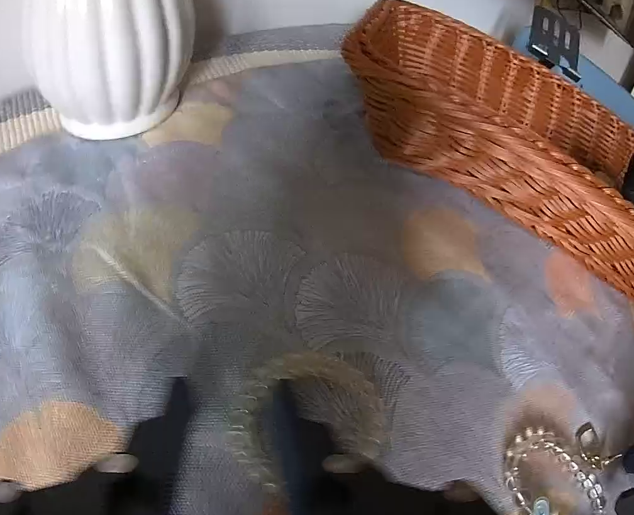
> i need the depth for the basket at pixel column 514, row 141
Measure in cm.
15.2 cm
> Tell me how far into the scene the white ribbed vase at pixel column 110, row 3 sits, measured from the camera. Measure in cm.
12.3 cm
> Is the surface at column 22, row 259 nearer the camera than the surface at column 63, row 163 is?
yes
